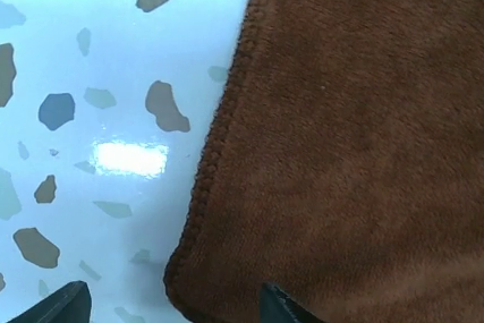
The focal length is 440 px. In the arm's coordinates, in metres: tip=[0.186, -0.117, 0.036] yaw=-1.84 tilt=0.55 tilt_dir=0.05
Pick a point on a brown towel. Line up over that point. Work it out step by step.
Brown towel: at (374, 177)
Going straight down, the gripper lands at: (184, 268)
Offset right in the image ≈ 0.064 m
Offset up in the image ≈ 0.038 m
Image right, in the arm's axes = (cos(yaw), sin(yaw)) = (cos(-1.84), sin(-1.84)) = (-0.266, -0.964)
Image up, in the arm's axes = (-sin(yaw), cos(yaw)) = (0.964, -0.266)
Move = offset right · image right + offset up · image up = 0.064 · (-0.266, -0.964) + 0.038 · (0.964, -0.266) = (0.020, -0.072) m
Goal = tip + move = (0.186, -0.117) + (0.020, -0.072) = (0.206, -0.189) m
Length of the move = √(0.020² + (-0.072)²) = 0.075 m
Already lined up (within 0.02 m)? 0.075 ≥ 0.02, so no
